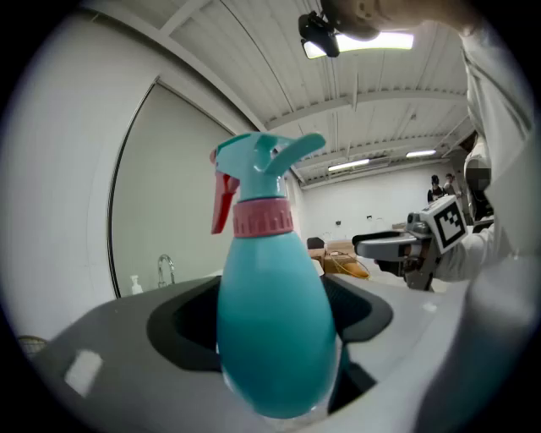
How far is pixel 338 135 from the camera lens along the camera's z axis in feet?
7.200

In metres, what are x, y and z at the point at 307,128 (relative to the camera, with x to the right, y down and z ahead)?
(0.652, -1.619, 2.028)

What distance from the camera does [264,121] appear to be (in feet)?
5.844

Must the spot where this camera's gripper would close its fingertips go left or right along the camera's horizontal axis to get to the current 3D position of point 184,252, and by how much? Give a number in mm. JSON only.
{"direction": "left", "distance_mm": 666}

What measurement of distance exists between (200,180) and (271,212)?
1.230 m

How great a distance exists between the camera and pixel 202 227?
3.356 feet

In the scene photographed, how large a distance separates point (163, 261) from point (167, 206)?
0.385m

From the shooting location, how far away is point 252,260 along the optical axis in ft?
0.202

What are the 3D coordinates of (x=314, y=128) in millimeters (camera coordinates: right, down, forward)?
(781, -1629, 2022)

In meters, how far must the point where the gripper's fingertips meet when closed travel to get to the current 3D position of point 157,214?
0.977

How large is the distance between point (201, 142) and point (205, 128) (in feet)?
0.678

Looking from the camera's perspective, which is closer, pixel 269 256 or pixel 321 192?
pixel 269 256

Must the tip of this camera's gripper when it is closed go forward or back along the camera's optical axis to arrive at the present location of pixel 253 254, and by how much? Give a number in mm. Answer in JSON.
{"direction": "back", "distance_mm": 48}

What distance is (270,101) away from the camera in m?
1.460

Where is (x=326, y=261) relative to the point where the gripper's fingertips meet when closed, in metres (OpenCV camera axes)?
(0.891, 0.694, 1.820)

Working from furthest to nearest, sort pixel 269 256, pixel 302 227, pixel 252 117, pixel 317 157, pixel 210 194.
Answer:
pixel 302 227
pixel 317 157
pixel 252 117
pixel 210 194
pixel 269 256

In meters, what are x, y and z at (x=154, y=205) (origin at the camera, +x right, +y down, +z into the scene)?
(-0.788, -0.075, 0.678)

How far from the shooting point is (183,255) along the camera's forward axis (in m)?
0.822

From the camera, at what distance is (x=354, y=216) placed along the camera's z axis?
140.87 inches

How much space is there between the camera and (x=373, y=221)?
3.330 metres

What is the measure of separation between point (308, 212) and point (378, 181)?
251.6cm

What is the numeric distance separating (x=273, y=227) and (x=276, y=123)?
2.262m

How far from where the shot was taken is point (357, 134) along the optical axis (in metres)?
2.084

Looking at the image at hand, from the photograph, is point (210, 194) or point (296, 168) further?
point (296, 168)

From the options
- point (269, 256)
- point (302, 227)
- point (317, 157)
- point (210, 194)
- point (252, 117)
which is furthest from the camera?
point (302, 227)

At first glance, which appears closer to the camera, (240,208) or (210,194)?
(240,208)
